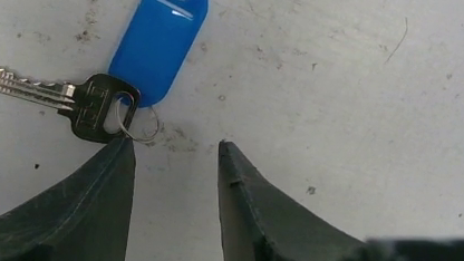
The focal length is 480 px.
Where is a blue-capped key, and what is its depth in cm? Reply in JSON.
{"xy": [167, 18], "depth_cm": 16.2}
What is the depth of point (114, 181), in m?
0.11
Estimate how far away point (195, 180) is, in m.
0.18
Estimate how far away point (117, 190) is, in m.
0.12
